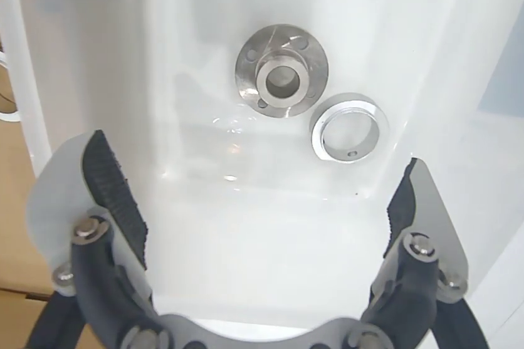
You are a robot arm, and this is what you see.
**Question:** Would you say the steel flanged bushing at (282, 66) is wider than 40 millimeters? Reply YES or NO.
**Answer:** YES.

